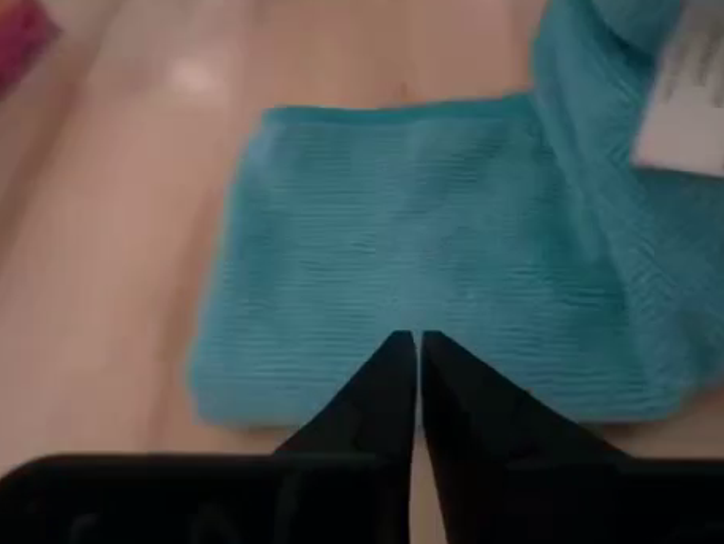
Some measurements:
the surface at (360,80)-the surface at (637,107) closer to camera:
The surface at (637,107)
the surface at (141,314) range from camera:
20.2 centimeters
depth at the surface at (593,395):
12.4 centimeters
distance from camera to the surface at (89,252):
23.5 centimeters
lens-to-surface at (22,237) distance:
26.2 centimeters
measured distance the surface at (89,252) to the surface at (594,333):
21.3 centimeters
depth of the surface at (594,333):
13.1 centimeters
